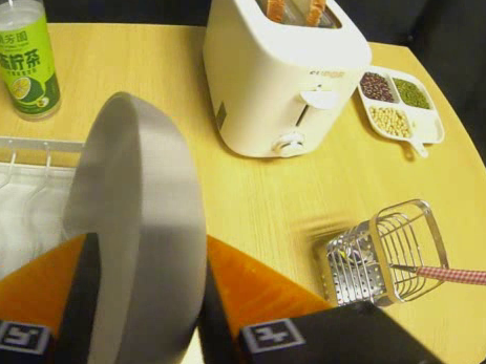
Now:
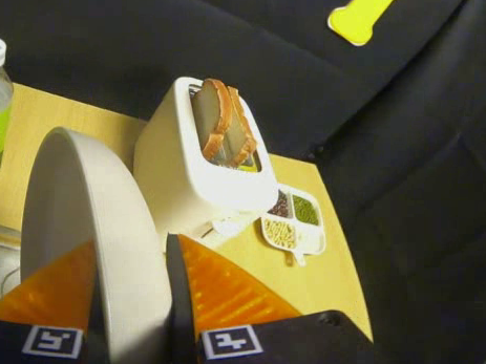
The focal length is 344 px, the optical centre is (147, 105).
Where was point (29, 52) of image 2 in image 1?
out of view
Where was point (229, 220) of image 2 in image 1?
[322, 89]
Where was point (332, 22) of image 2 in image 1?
out of view
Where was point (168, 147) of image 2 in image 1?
[231, 30]
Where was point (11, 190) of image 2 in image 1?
[80, 119]
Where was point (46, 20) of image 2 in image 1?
out of view
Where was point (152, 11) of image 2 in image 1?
out of view
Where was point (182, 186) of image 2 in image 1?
[254, 57]
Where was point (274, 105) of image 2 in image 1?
out of view
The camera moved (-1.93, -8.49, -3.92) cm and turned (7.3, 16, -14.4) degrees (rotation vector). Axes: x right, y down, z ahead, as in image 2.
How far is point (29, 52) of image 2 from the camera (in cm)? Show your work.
Same point in image 1: out of view, so can't triangulate
Depth by eye ~ 54.7 cm
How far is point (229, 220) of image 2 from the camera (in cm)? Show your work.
Same point in image 1: (322, 89)
Lens distortion: too large to triangulate
Depth by eye ~ 32.6 cm
